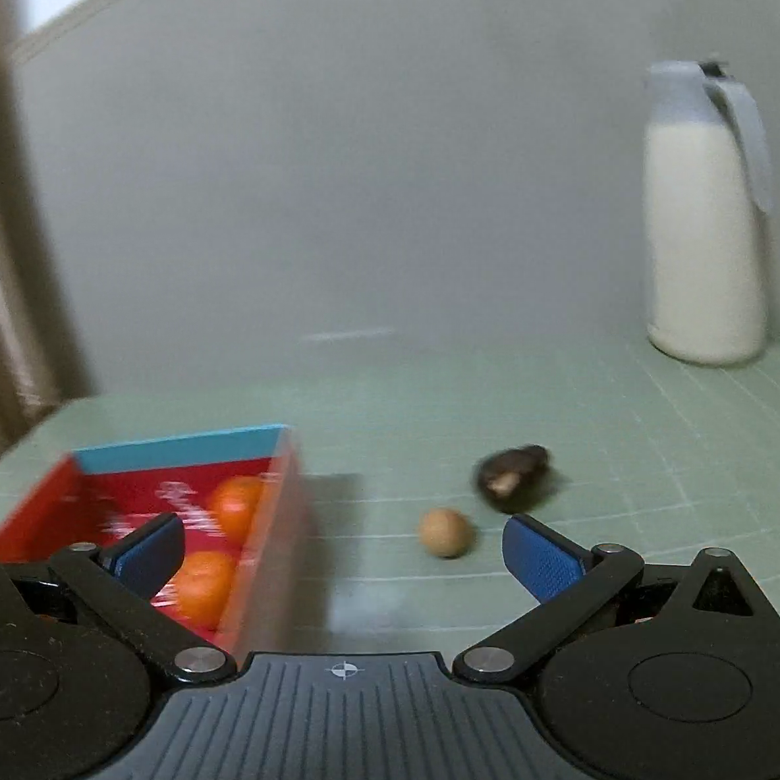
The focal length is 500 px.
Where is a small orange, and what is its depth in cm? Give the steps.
Location: (237, 498)
Edge pixels: (224, 532), (243, 476)
Size in the image = √((243 - 224)² + (532 - 476)²) = 59 px
Physical size ≈ 3.4 cm
Distance from the camera = focal length × physical size / size in the image = 500 × 3.4 / 59 = 28.8 cm
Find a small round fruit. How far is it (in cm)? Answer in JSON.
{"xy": [445, 534], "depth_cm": 23.3}
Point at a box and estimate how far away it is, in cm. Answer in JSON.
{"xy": [101, 492], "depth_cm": 31.9}
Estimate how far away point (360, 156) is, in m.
0.468
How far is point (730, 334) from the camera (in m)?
0.325
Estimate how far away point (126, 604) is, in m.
0.073
